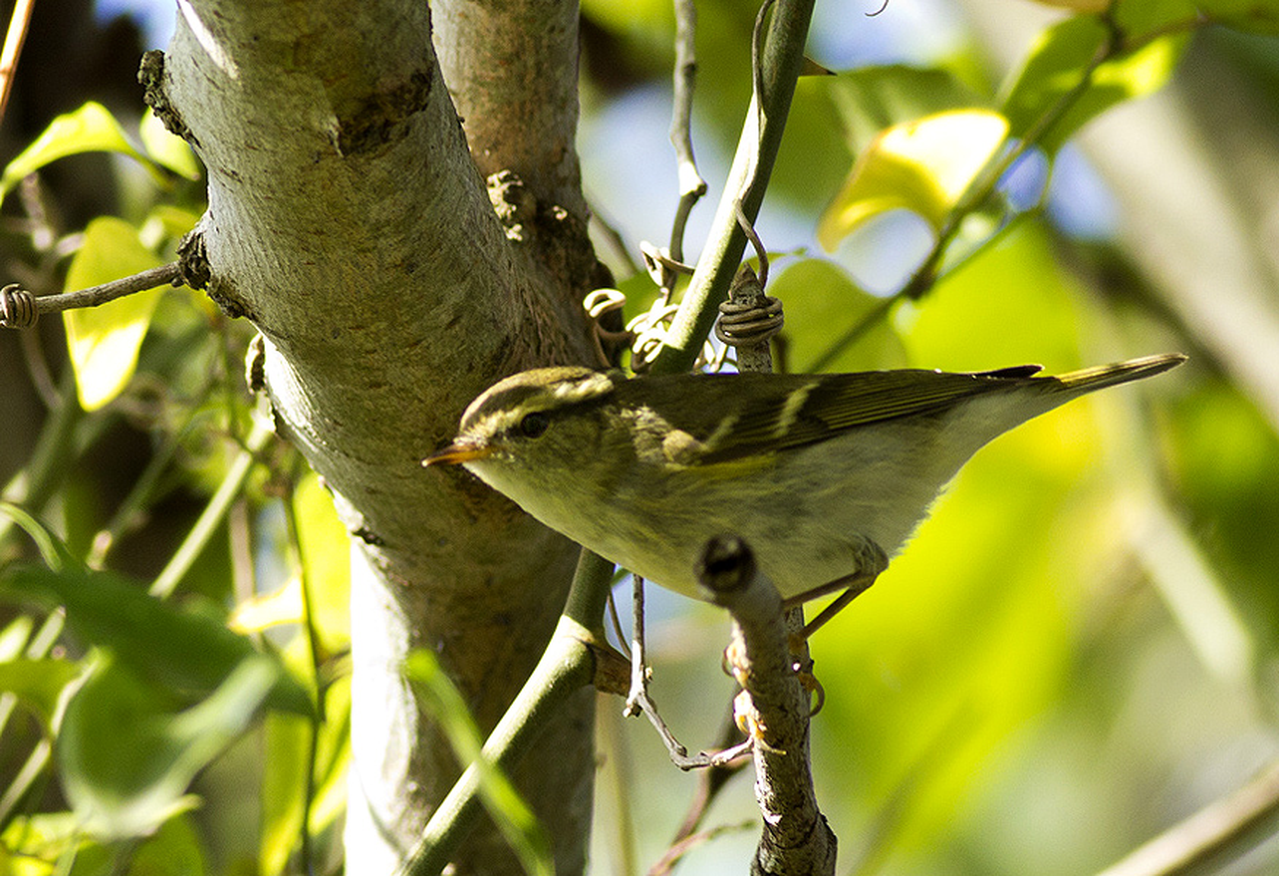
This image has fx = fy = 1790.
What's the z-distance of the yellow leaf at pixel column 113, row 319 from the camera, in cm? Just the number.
24.4
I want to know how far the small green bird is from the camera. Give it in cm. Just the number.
23.4
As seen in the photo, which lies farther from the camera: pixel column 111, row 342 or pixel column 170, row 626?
pixel column 111, row 342
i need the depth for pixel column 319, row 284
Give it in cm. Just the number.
20.2
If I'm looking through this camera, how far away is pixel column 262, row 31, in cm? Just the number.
18.0
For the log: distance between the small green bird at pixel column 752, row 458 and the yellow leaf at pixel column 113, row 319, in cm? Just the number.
8.9
